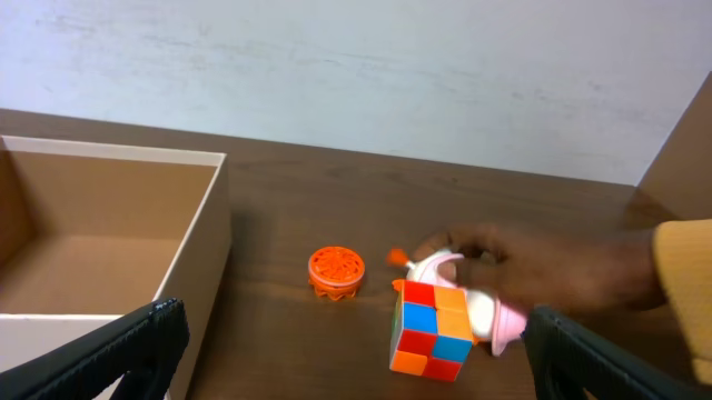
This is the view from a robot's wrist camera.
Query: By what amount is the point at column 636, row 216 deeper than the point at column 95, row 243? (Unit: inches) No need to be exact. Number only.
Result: 8
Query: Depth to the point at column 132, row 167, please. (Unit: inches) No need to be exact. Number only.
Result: 12
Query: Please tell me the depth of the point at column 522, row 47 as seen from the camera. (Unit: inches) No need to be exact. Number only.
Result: 21
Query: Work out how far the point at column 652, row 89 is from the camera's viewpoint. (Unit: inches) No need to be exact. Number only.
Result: 22
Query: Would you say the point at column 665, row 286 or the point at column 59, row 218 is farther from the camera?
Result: point at column 59, row 218
